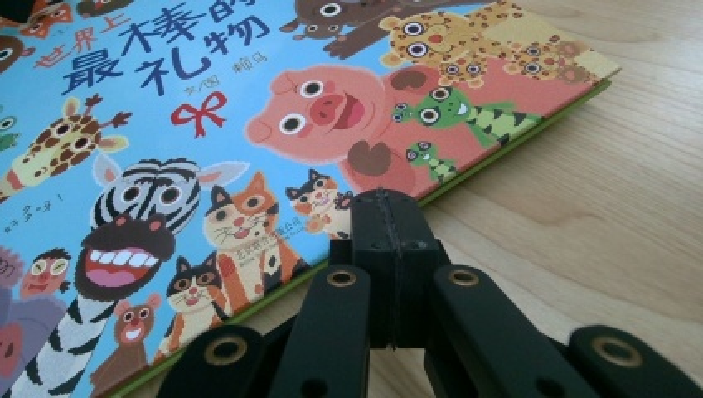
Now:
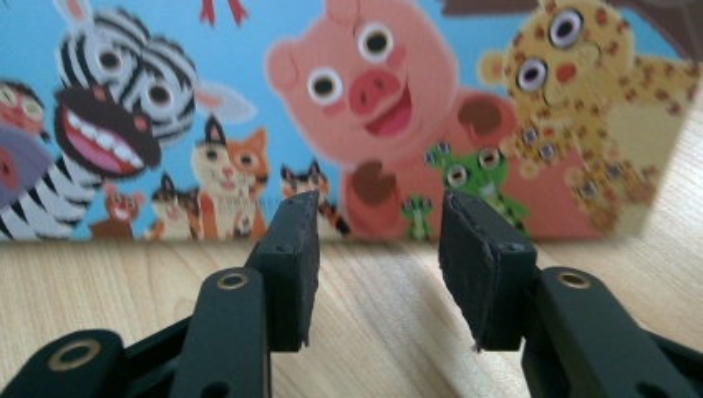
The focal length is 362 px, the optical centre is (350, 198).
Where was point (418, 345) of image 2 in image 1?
hidden
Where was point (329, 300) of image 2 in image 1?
hidden
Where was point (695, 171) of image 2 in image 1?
hidden
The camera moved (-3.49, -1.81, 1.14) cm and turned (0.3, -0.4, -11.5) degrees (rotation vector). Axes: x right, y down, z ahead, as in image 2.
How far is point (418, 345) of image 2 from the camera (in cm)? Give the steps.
Match in image 1: hidden, so can't triangulate
Depth ≈ 14.2 cm
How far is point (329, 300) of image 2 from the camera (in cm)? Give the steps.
Match in image 1: hidden, so can't triangulate
Depth ≈ 15.3 cm
